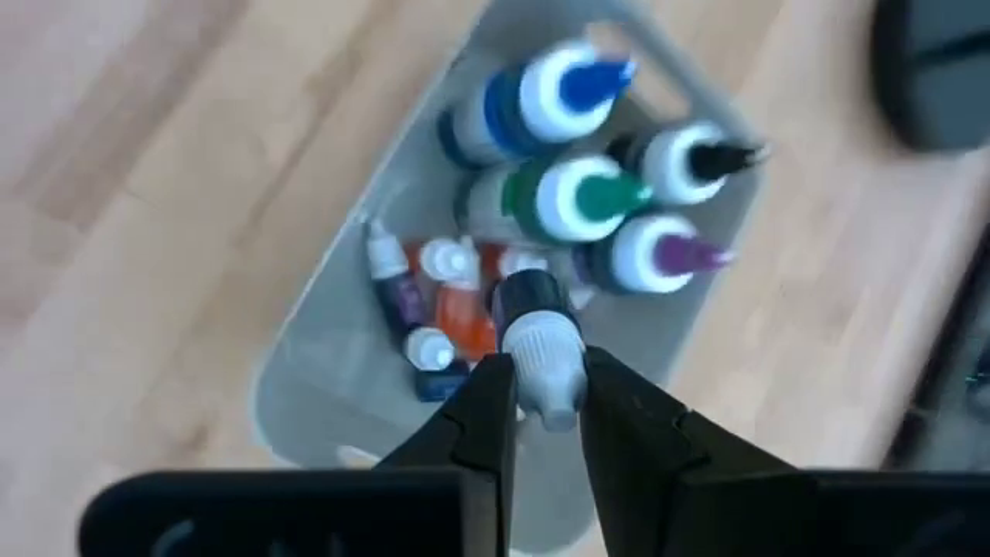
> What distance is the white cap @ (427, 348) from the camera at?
0.209 m
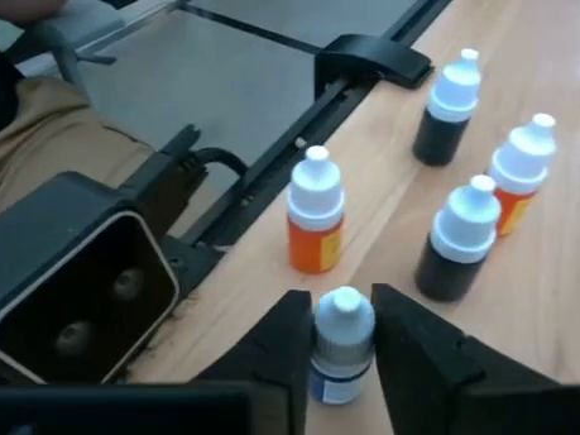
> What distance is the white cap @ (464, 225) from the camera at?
0.114 m
